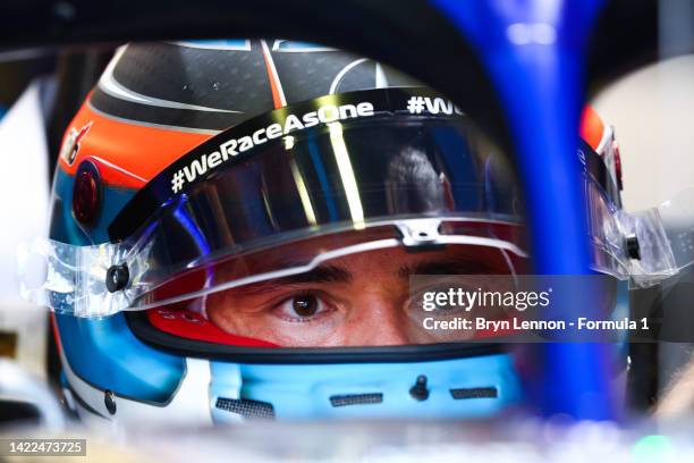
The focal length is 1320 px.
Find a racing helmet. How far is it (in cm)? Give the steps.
Location: (265, 221)
Edge pixels: (43, 249), (619, 244)
Size in pixels = sqrt((619 - 43)^2 + (249 - 244)^2) = 576 px
True size: about 25.0 cm
Distance from the camera = focal length * true size / size in pixels = 1320 * 25.0 / 576 = 57.3 cm
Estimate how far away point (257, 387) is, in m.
0.572
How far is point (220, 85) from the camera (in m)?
0.583
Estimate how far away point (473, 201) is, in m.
0.559
